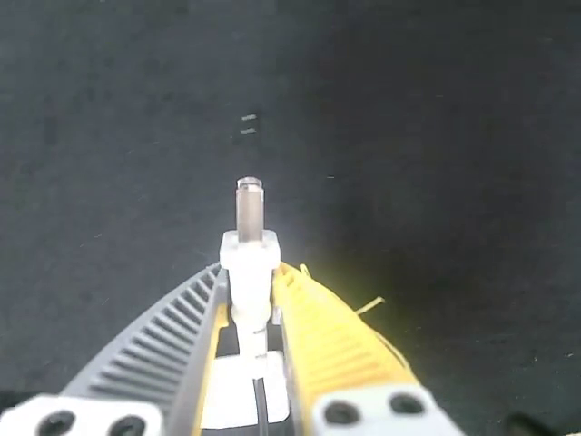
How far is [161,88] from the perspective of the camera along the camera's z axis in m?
0.17

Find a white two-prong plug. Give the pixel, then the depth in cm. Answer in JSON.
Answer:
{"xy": [250, 248], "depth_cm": 11.9}

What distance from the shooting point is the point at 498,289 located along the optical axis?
7.99 inches

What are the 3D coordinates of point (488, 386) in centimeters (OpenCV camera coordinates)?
(11.3, 9.5, 22.4)

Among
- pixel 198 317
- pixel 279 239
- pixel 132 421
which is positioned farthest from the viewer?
pixel 279 239

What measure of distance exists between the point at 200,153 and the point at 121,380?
111mm

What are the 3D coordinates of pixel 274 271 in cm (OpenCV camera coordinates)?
(-0.2, 1.9, 12.7)

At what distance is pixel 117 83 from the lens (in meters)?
0.17

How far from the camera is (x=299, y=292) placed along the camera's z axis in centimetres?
11.4

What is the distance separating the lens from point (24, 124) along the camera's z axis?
6.71 inches

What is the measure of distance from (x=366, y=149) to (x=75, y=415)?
0.14 m

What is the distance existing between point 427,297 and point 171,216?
129mm

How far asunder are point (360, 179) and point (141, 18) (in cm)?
10.9

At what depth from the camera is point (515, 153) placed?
0.18 metres

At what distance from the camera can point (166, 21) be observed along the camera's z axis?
0.16 m

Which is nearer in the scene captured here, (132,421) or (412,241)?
(132,421)

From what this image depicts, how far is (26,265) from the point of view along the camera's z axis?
193 mm

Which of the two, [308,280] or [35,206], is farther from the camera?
[35,206]
